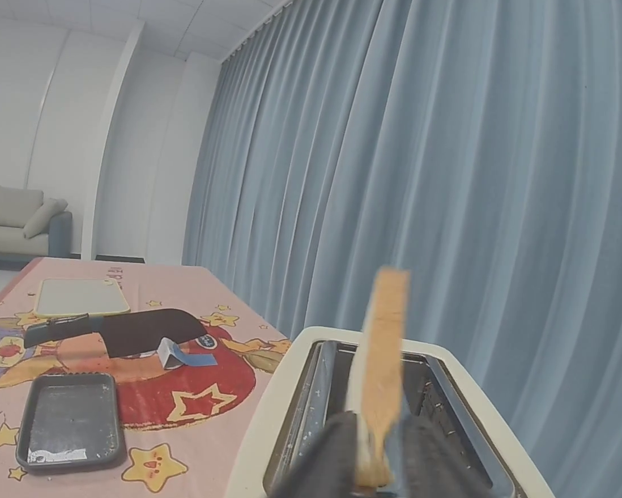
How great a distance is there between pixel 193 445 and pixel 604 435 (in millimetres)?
862

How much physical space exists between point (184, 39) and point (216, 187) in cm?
211.2

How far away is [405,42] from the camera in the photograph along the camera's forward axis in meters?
1.028

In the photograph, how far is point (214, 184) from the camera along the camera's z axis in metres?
2.999

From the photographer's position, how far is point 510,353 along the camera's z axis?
63.1 centimetres

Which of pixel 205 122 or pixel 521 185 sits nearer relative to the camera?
pixel 521 185

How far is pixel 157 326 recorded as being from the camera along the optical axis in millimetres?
442

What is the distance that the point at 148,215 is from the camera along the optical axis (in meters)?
3.847

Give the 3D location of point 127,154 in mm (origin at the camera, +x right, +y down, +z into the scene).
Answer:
(-2411, -1209, 3561)

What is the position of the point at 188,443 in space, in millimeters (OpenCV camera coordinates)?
(-139, 200, 273)

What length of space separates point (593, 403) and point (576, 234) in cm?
43.3

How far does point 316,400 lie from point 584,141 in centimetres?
84.6

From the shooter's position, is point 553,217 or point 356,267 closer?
point 553,217

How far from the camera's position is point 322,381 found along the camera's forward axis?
6.30 inches

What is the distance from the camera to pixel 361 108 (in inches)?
46.81

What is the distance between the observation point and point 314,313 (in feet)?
4.254

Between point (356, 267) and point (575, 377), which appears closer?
point (575, 377)
